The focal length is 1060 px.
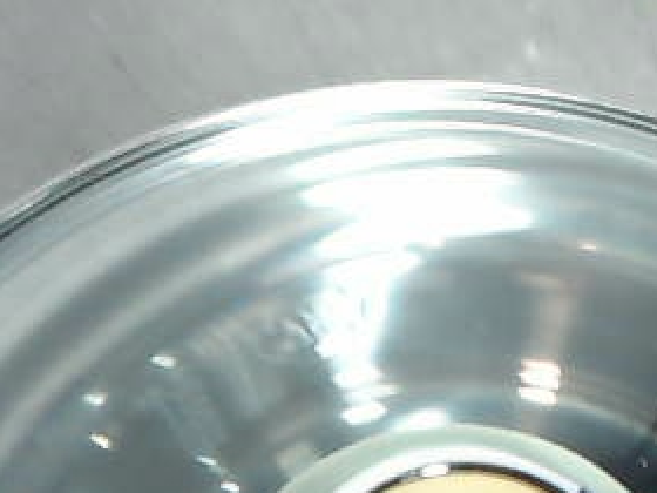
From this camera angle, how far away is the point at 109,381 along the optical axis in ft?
0.683

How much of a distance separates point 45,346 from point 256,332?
4.0cm

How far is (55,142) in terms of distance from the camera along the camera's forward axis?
1.374 feet

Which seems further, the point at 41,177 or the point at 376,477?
the point at 41,177

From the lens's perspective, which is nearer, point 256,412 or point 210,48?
point 256,412

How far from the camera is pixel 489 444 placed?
0.401 feet

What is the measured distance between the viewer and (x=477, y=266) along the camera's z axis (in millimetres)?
215

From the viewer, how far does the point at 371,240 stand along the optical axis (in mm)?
214

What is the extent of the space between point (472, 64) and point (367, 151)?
0.227m

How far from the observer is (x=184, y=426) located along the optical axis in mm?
217

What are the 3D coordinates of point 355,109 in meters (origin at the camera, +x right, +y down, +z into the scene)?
(0.005, -0.025, 0.204)

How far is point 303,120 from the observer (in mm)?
203

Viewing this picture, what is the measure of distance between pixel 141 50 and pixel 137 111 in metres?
0.029

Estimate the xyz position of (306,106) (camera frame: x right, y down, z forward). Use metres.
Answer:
(-0.004, -0.025, 0.203)

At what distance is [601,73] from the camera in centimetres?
41.7

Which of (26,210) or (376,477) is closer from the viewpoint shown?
(376,477)

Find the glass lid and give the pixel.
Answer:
[167,444]

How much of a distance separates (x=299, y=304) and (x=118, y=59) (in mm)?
245
